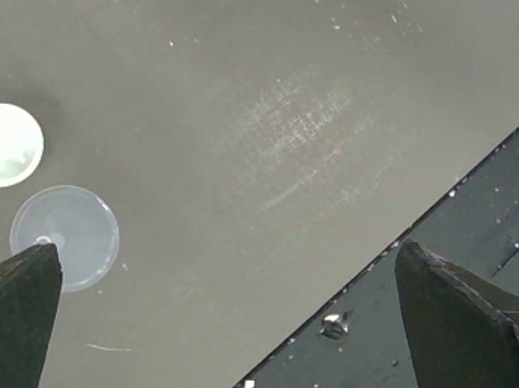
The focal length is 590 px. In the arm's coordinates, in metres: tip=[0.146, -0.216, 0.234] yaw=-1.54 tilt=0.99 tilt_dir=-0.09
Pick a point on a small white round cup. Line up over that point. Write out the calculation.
Small white round cup: at (0, 137)
Spot straight below the gripper: (167, 250)
Offset right in the picture ≈ -0.094 m
Offset up in the picture ≈ 0.062 m
Picture right, in the arm's axes = (cos(yaw), sin(yaw)) = (cos(-1.54), sin(-1.54)) = (0.031, -1.000)
Picture up, in the arm's axes = (-sin(yaw), cos(yaw)) = (1.000, 0.031)
Move = offset right · picture right + offset up · picture up = -0.094 · (0.031, -1.000) + 0.062 · (1.000, 0.031) = (0.059, 0.096) m
Goal = tip + move = (0.146, -0.216) + (0.059, 0.096) = (0.205, -0.120) m
Length of the move = √(0.059² + 0.096²) = 0.113 m
Lined up before moving (within 0.02 m)? 0.113 ≥ 0.02, so no
